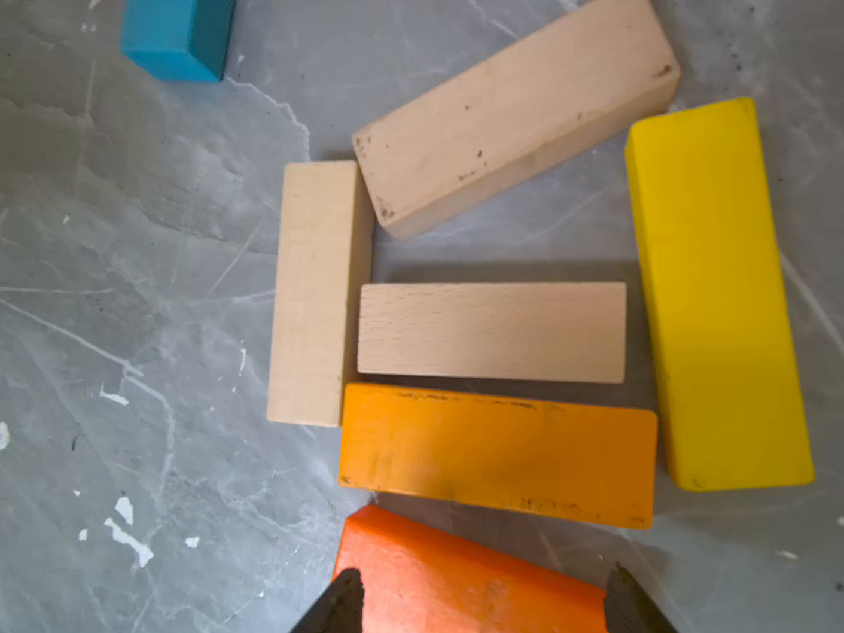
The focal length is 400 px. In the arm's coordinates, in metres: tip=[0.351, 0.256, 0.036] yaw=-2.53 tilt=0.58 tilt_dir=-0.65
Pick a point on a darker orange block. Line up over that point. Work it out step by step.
Darker orange block: pixel (479, 609)
Going straight down, the gripper lands at: (488, 567)
Error right in the image ≈ -0.002 m
Error up in the image ≈ -0.010 m
Image right, in the arm's axes = (cos(yaw), sin(yaw)) = (cos(-2.53), sin(-2.53)) = (-0.819, -0.574)
Image up, in the arm's axes = (-sin(yaw), cos(yaw)) = (0.574, -0.819)
Move = error right * image right + error up * image up = -0.002 * (-0.819, -0.574) + (-0.010) * (0.574, -0.819) = (-0.004, 0.009) m
Target = tip + move = (0.351, 0.256) + (-0.004, 0.009) = (0.347, 0.265) m
Distance to move = sqrt((-0.004)^2 + 0.009^2) = 0.010 m
Lined up before the move (within 0.02 m)? 0.010 < 0.02, so yes
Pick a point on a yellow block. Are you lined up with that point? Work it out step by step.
Yellow block: pixel (715, 292)
Going straight down, the gripper lands at: (488, 567)
Error right in the image ≈ 0.058 m
Error up in the image ≈ 0.068 m
Image right, in the arm's axes = (cos(yaw), sin(yaw)) = (cos(-2.53), sin(-2.53)) = (-0.819, -0.574)
Image up, in the arm's axes = (-sin(yaw), cos(yaw)) = (0.574, -0.819)
Move = error right * image right + error up * image up = 0.058 * (-0.819, -0.574) + 0.068 * (0.574, -0.819) = (-0.008, -0.089) m
Target = tip + move = (0.351, 0.256) + (-0.008, -0.089) = (0.343, 0.167) m
Distance to move = sqrt((-0.008)^2 + (-0.089)^2) = 0.089 m
Lined up (within 0.02 m)? 0.089 >= 0.02, so no
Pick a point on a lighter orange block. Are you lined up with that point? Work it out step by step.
Lighter orange block: pixel (499, 456)
Going straight down, the gripper lands at: (488, 567)
Error right in the image ≈ 0.002 m
Error up in the image ≈ 0.028 m
Image right, in the arm's axes = (cos(yaw), sin(yaw)) = (cos(-2.53), sin(-2.53)) = (-0.819, -0.574)
Image up, in the arm's axes = (-sin(yaw), cos(yaw)) = (0.574, -0.819)
Move = error right * image right + error up * image up = 0.002 * (-0.819, -0.574) + 0.028 * (0.574, -0.819) = (0.014, -0.024) m
Target = tip + move = (0.351, 0.256) + (0.014, -0.024) = (0.365, 0.232) m
Distance to move = sqrt(0.014^2 + (-0.024)^2) = 0.028 m
Lined up (within 0.02 m)? 0.028 >= 0.02, so no
